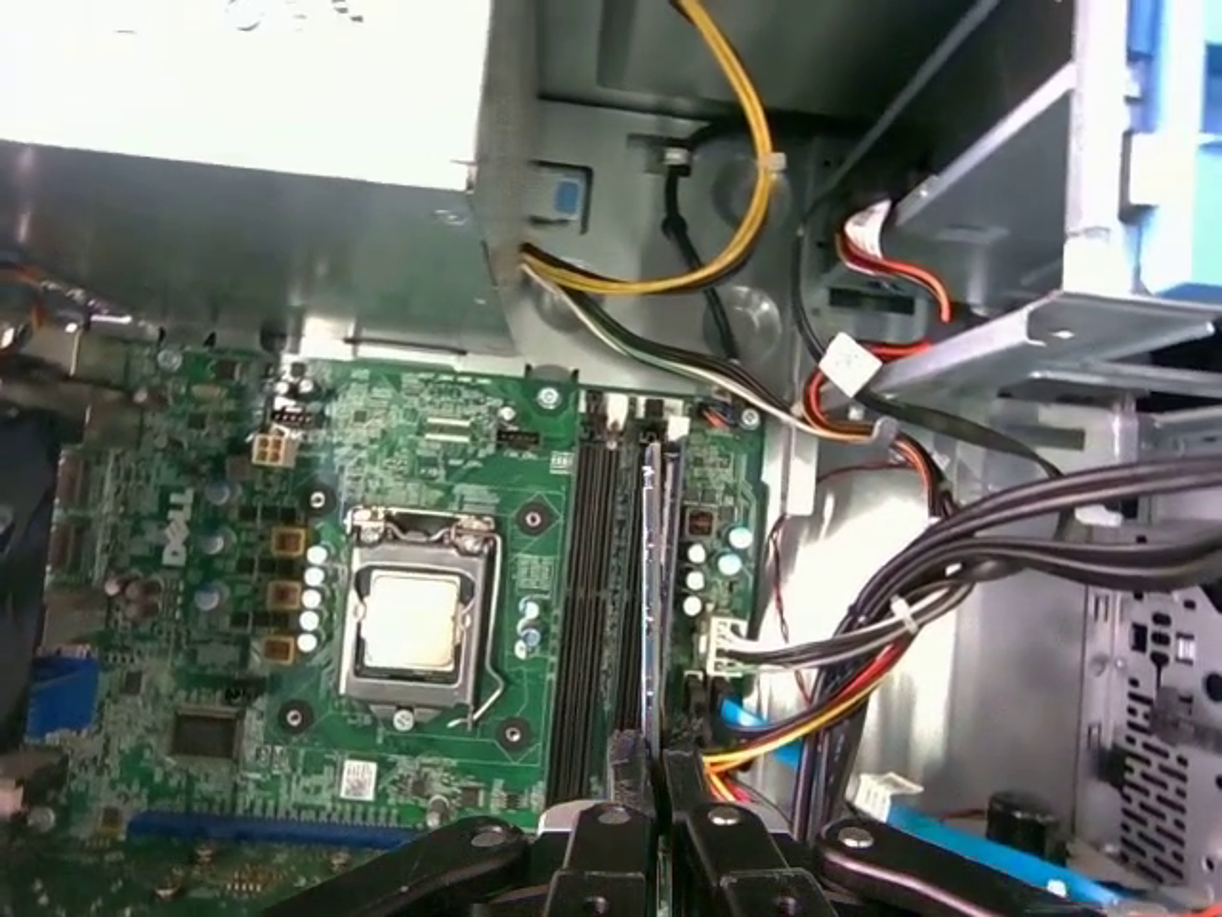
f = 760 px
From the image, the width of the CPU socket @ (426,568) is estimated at 2.0 inches.
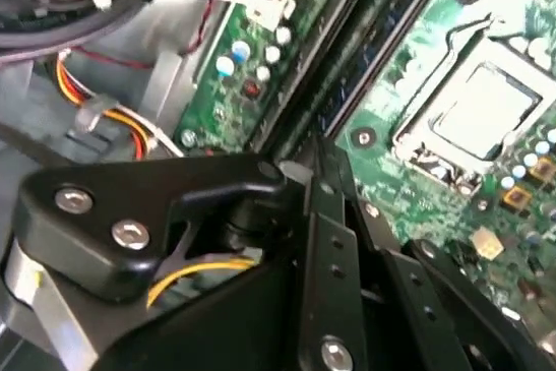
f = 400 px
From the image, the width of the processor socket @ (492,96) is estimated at 2.2 inches.
